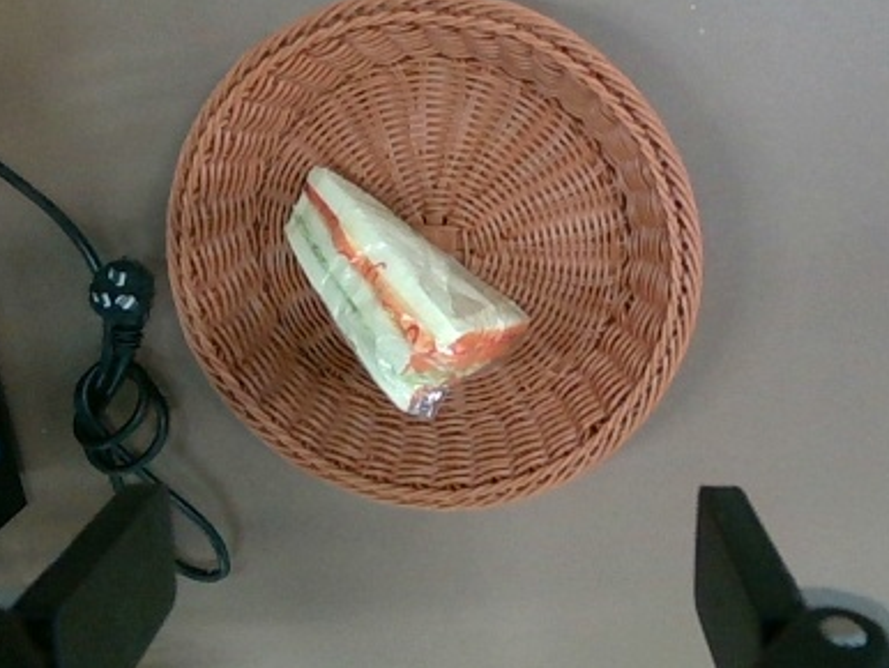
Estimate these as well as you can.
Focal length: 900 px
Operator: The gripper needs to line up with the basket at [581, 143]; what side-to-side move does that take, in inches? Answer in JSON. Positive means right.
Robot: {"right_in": 2}
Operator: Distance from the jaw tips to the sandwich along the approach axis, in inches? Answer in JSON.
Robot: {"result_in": 11}
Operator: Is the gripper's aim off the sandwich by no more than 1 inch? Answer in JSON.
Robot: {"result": false}
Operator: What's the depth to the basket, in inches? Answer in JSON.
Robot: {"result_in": 20}
